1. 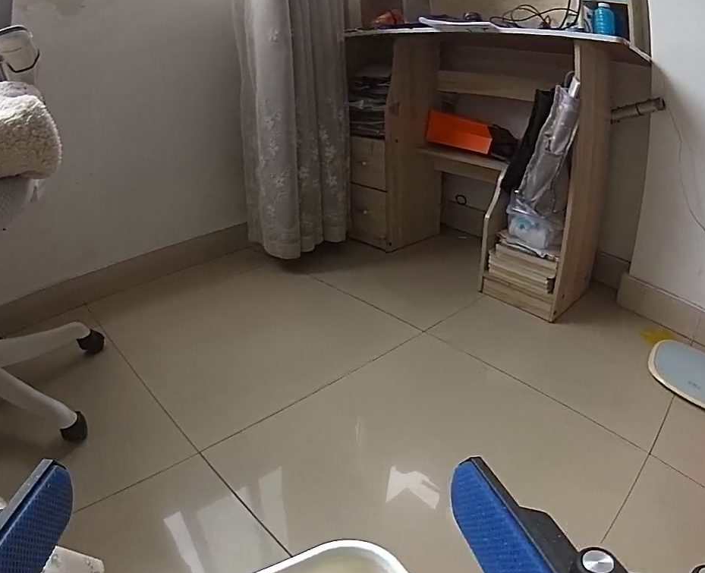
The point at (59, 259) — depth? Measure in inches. 45.3 inches
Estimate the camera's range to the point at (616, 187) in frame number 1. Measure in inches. 47.3 inches
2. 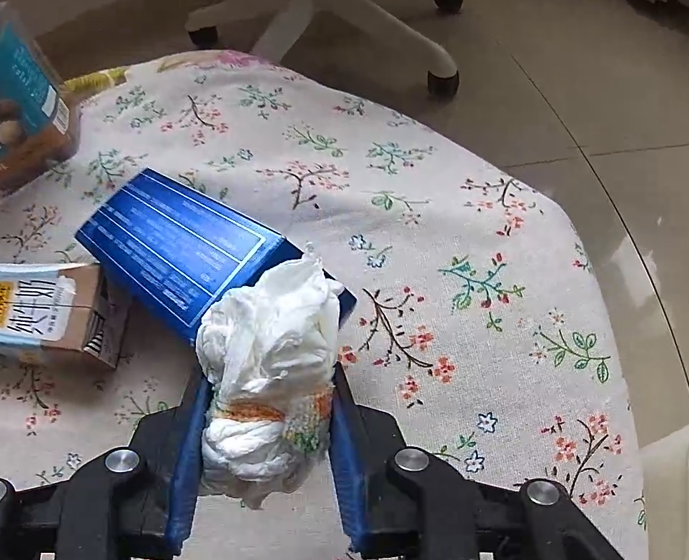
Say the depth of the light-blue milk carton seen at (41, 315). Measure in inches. 7.4 inches
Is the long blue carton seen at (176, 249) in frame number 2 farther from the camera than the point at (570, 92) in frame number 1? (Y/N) N
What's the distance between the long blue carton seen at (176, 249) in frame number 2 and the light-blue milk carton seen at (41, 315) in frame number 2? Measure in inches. 3.5 inches
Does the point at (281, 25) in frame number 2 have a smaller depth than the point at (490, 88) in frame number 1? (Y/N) Y
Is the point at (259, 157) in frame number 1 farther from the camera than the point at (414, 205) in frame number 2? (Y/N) Y
